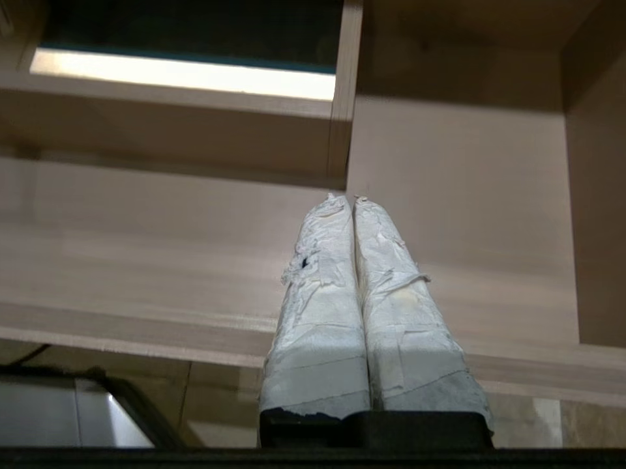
Guess how far the drawer seen at (469, 215) is from the lens. Measure in meters. No need to be exact. Answer in JSON.
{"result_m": 0.43}
Looking at this photo, what's the depth of the spot at pixel (396, 202)? Measure in meters. No need to be exact. Answer in JSON.
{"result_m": 0.43}
Estimate the distance from the camera to the spot at pixel (342, 129). Measure in meters. No need to be exact. Answer in JSON.
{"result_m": 0.34}
